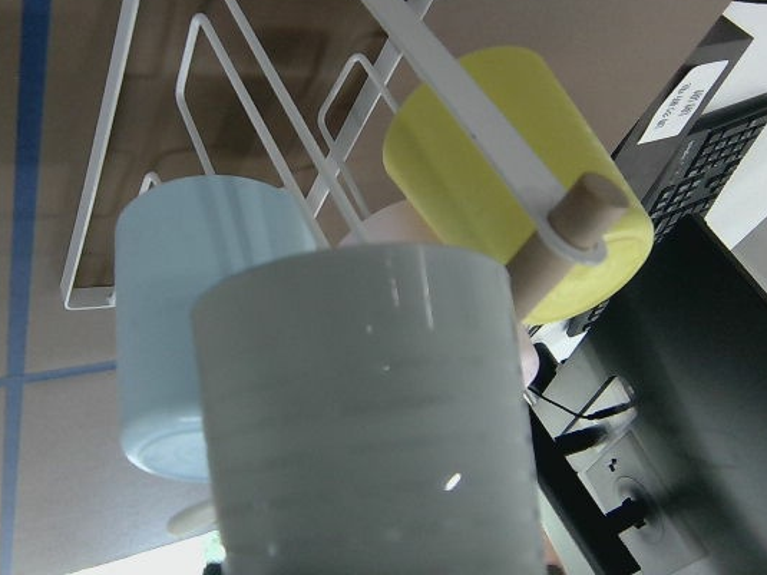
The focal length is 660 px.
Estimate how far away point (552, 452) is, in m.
0.68
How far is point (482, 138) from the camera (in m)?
0.18
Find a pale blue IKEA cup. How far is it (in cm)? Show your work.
Location: (199, 230)
Edges: (120, 439), (243, 178)
Apparent size = √((243 − 120)² + (439 − 178)²) = 289 px
Actual size ≈ 9.1 cm
Distance from the camera = focal length × actual size ÷ apparent size = 660 × 9.1 ÷ 289 = 20.8 cm
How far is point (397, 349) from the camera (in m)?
0.11
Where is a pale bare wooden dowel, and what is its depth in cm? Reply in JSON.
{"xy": [595, 202], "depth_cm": 15.5}
